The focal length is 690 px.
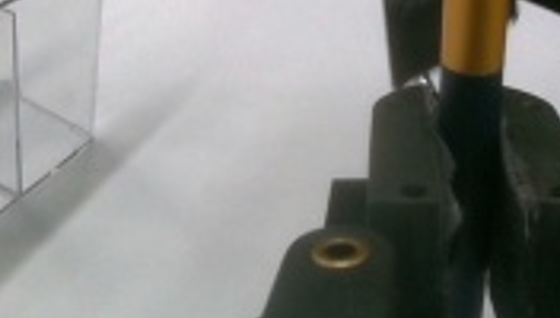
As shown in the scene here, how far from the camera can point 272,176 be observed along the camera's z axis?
0.976 ft

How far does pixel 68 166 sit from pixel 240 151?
0.222ft

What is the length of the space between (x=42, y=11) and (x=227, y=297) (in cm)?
11.2

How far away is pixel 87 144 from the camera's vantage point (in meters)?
0.291

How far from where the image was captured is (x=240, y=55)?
1.166ft

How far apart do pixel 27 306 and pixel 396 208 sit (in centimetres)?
19.5

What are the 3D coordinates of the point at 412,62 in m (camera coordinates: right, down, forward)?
(0.029, -0.021, 0.147)

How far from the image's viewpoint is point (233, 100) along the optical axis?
328 millimetres

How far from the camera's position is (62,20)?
0.231 m

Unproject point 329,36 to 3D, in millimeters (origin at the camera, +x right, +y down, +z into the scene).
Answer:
(28, -69, 385)

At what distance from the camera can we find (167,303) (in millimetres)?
245

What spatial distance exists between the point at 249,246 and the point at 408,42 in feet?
0.469

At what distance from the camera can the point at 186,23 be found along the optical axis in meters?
0.366

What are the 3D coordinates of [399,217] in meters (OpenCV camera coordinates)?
(0.012, 0.006, 0.068)

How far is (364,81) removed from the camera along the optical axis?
36.0 cm

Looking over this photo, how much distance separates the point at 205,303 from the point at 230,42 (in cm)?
15.8

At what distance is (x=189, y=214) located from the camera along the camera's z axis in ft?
0.901

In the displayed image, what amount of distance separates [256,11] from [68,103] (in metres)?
0.155
